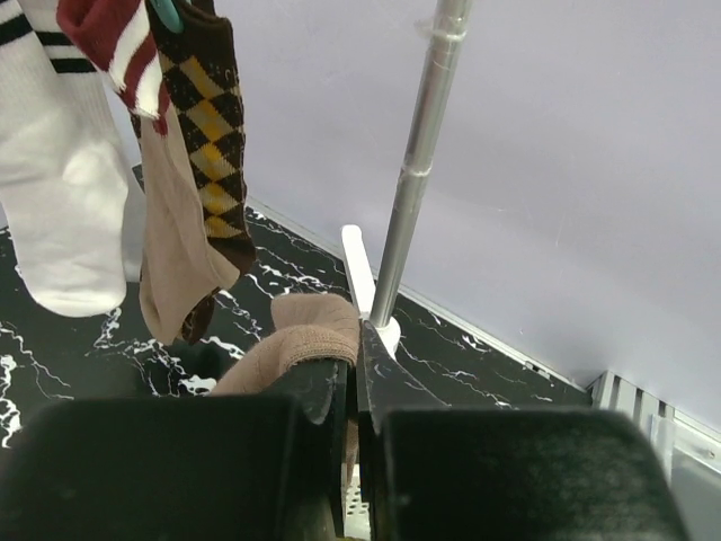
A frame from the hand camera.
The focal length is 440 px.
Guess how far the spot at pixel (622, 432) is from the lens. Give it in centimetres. Roughly 3.7 cm.
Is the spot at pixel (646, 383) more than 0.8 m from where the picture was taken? No.
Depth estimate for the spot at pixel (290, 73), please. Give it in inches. Roughly 22.2 in.
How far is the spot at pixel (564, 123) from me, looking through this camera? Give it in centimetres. Roughly 43.1 cm.
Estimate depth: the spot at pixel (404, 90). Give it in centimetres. Roughly 49.8 cm.
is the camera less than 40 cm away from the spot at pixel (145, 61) Yes.
